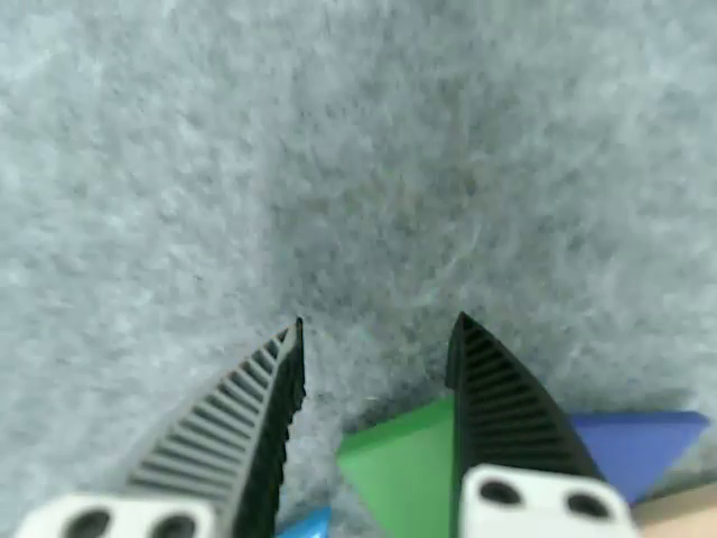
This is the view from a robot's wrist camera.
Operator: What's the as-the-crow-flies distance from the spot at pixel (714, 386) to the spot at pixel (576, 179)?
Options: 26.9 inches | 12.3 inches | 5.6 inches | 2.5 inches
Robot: 2.5 inches
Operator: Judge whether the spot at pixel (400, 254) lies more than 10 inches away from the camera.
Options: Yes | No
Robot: No
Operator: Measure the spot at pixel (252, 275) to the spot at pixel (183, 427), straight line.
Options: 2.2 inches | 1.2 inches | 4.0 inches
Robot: 2.2 inches
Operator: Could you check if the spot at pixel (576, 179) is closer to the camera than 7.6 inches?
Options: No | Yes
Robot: Yes
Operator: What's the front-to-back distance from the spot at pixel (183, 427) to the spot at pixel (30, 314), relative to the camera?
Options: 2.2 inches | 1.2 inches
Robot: 2.2 inches
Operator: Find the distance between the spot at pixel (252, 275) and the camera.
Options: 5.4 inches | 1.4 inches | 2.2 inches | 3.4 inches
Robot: 5.4 inches
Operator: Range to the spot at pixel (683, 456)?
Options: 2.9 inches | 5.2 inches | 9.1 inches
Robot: 5.2 inches
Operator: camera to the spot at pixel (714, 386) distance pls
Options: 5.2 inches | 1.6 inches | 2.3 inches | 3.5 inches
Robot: 5.2 inches
